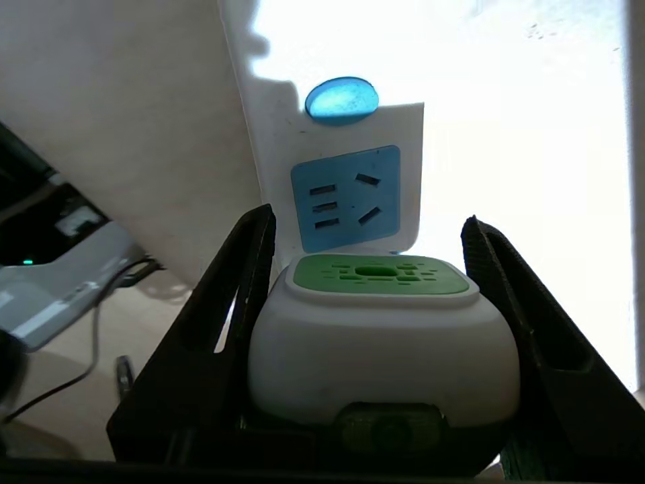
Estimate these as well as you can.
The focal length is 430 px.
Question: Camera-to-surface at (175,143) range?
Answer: Around 14.0cm.

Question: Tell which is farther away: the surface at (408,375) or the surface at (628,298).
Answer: The surface at (628,298).

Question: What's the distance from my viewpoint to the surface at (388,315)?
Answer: Around 7.6cm.

